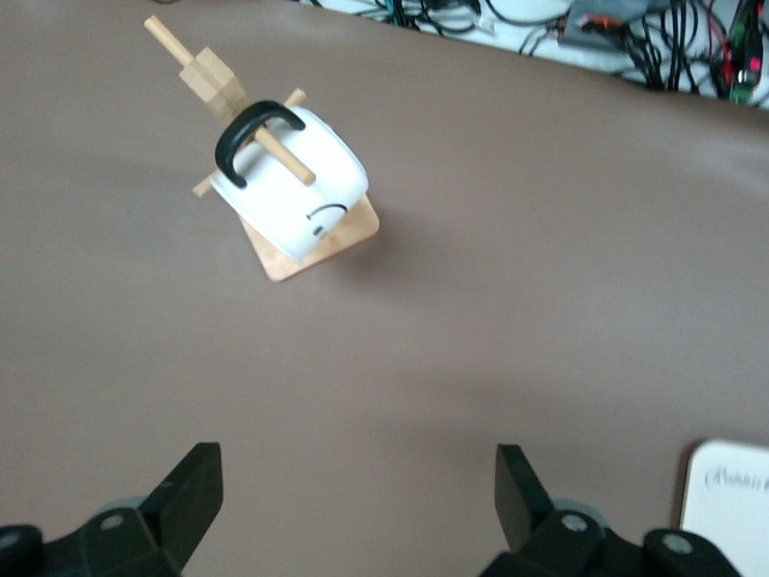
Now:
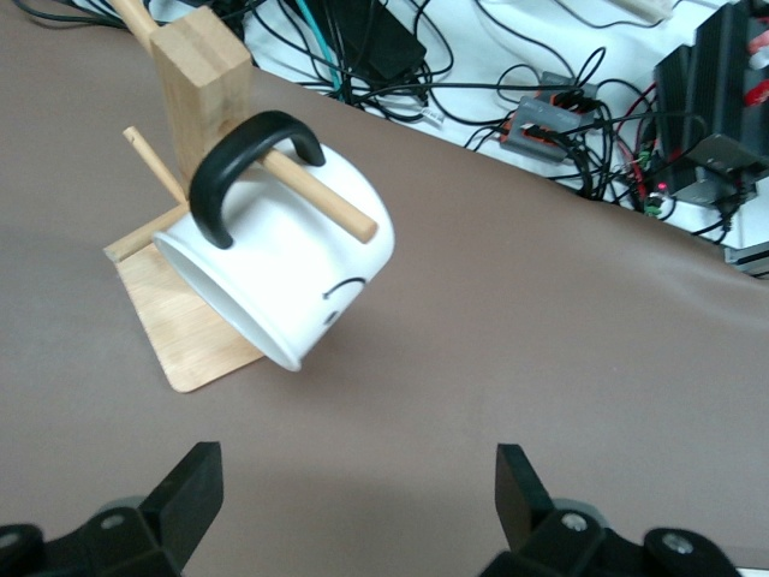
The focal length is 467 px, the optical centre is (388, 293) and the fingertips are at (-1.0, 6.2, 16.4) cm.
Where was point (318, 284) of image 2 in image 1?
[302, 209]
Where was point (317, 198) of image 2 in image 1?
[281, 158]
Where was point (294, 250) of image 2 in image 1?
[286, 187]
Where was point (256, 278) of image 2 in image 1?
[262, 206]
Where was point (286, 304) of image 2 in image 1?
[284, 222]
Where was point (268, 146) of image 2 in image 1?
[256, 126]
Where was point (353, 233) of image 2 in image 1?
[300, 179]
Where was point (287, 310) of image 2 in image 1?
[285, 226]
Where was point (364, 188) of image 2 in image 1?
[334, 140]
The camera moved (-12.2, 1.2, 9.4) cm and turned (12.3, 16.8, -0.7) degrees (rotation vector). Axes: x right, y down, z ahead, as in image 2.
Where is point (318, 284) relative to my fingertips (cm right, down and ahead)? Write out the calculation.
Same point in image 1: (302, 209)
Lens distortion: small
Corrected for the turn = (302, 209) rotated by (-12.3, -16.8, 0.7) degrees = (151, 305)
Disparity in x = 151 - 318 = -167 px
Pixels from centre = 151 - 388 = -237 px
Depth = (focal length · move right - pixels from centre · move ahead) / disparity = (467 · (-12.2) - (-237) · 9.4) / (-167) = (-5697.4 - (-2227.8)) / (-167) = -3469.6 / (-167) = 20.8 cm
Right of the camera = (x - centre x) · depth / focal length = (318 - 388) · 20.8 / 467 = -3.1 cm
Down from the camera = (y - centre y) · depth / focal length = (284 - 293) · 20.8 / 467 = -0.4 cm
Offset = (right, down, depth) - fingertips = (-3.1, -0.4, 20.8) - (-1.0, 6.2, 16.4) = (-2.1, -6.6, 4.4) cm
Between the fingers? no
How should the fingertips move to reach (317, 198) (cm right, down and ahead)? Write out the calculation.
Same point in image 1: (281, 158)
Lens distortion: small
Corrected for the turn = (281, 158) rotated by (-12.3, -16.8, 0.7) degrees = (131, 251)
Disparity in x = 131 - 317 = -186 px
Pixels from centre = 131 - 388 = -257 px
Depth = (focal length · move right - pixels from centre · move ahead) / disparity = (467 · (-12.2) - (-257) · 9.4) / (-186) = (-5697.4 - (-2415.8)) / (-186) = -3281.6 / (-186) = 17.6 cm
Right of the camera = (x - centre x) · depth / focal length = (317 - 388) · 17.6 / 467 = -2.7 cm
Down from the camera = (y - centre y) · depth / focal length = (198 - 293) · 17.6 / 467 = -3.6 cm
Offset = (right, down, depth) - fingertips = (-2.7, -3.6, 17.6) - (-1.0, 6.2, 16.4) = (-1.7, -9.8, 1.2) cm
Between the fingers? no
